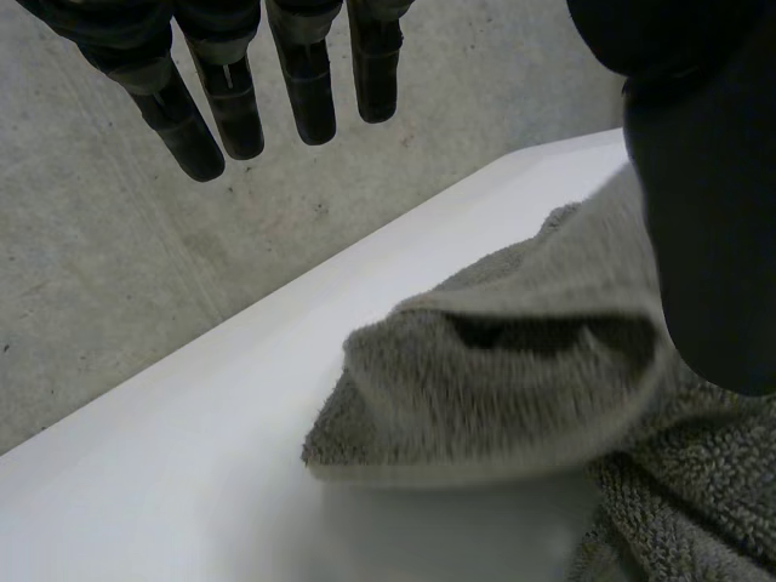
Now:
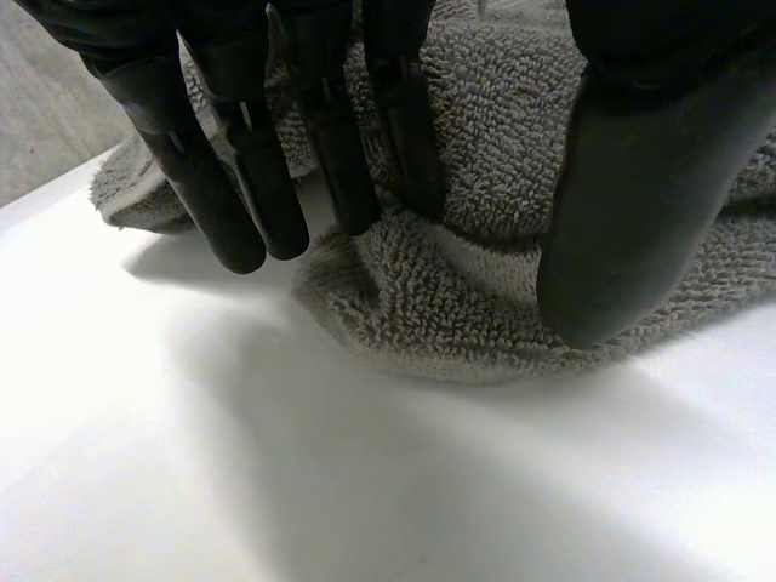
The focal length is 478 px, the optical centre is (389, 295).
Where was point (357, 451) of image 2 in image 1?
out of view
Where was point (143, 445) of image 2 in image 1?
out of view
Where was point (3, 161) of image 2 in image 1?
[149, 329]
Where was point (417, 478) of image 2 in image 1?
out of view
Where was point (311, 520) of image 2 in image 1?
out of view
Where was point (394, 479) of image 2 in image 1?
out of view
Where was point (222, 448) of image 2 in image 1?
out of view
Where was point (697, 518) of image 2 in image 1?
out of view
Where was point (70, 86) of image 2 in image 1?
[213, 260]
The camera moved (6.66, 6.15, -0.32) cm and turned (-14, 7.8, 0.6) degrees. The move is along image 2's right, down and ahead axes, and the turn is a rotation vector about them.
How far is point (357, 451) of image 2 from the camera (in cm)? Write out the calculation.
Match in image 1: out of view, so can't triangulate
Estimated depth ≈ 12.3 cm
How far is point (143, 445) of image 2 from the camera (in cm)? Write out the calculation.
Match in image 1: out of view, so can't triangulate
Estimated depth ≈ 14.7 cm
